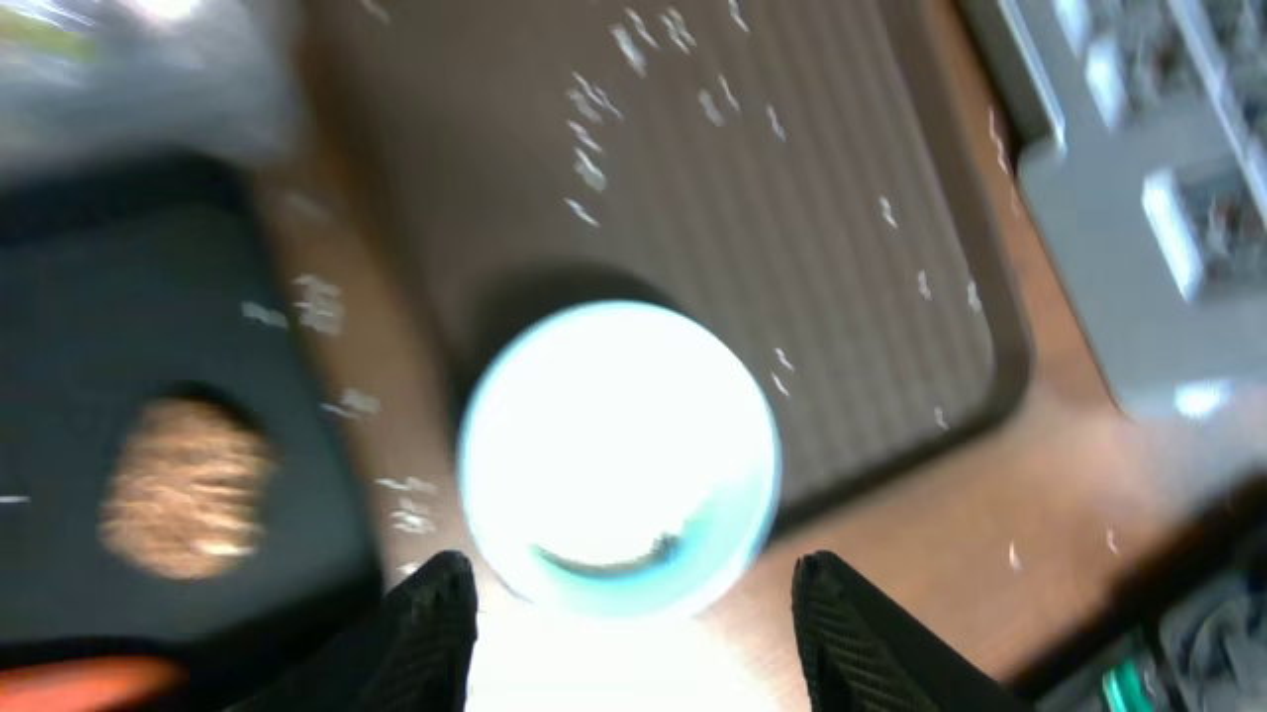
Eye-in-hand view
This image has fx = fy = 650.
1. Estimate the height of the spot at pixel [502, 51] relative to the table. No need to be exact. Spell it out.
zero inches
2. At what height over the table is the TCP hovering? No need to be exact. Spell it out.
seven inches
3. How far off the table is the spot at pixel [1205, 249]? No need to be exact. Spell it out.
three inches
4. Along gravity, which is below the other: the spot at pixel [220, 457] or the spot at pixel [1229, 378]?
the spot at pixel [220, 457]
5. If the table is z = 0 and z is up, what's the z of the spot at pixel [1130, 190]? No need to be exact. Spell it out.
two inches
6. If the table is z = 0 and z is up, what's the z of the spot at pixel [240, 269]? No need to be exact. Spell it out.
zero inches
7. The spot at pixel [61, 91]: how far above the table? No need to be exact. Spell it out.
three inches
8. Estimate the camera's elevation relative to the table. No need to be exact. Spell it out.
eleven inches
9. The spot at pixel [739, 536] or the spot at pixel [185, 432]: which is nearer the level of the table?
the spot at pixel [185, 432]
